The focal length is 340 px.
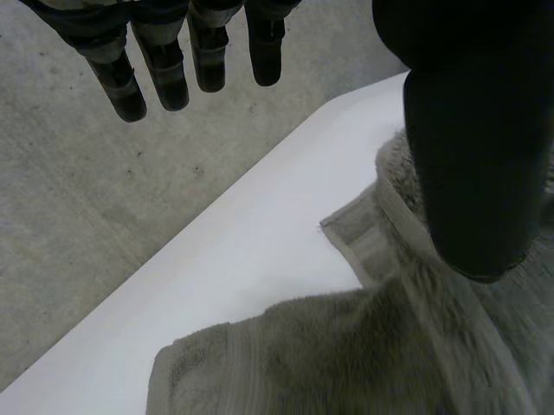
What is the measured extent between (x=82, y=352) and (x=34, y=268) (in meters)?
0.178

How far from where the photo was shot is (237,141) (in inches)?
30.54

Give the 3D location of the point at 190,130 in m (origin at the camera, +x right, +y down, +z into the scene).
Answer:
(-0.181, -0.168, 0.708)

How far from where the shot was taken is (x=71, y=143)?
1.895 feet

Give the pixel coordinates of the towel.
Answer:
[346,354]

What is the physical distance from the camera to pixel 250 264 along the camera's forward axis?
412mm

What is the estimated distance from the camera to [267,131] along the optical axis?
828 millimetres

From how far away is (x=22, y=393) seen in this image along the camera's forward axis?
1.536 ft

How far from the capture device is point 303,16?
89.9cm

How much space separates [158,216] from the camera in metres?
0.667

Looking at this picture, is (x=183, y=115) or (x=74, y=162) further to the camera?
(x=183, y=115)

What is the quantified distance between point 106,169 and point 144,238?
145 millimetres

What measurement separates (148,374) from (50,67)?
1.719ft

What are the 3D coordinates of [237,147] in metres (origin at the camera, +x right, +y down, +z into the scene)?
(-0.092, -0.144, 0.776)

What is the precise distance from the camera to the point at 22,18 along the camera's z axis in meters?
0.538

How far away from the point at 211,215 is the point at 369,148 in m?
0.326

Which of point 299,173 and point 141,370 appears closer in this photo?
point 141,370

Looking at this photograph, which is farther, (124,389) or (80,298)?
(80,298)
